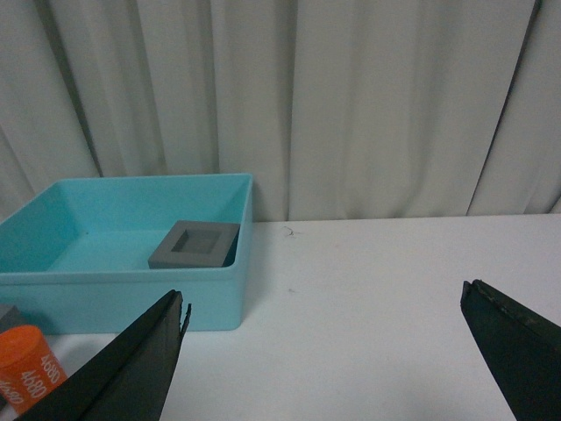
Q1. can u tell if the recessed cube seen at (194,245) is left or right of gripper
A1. left

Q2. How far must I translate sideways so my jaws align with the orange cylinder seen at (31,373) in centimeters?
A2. 22.8 to the left

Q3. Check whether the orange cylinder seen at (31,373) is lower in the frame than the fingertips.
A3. yes

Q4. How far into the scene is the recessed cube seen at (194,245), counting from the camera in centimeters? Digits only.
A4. 45.3

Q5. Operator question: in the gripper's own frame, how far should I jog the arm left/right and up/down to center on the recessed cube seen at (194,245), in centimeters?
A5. 12.2 to the left and 19.1 down

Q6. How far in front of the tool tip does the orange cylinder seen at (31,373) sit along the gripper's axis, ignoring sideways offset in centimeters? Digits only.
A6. 11.8

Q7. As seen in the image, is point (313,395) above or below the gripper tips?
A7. below

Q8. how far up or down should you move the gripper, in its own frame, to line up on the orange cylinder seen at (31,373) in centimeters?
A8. 20.4 down

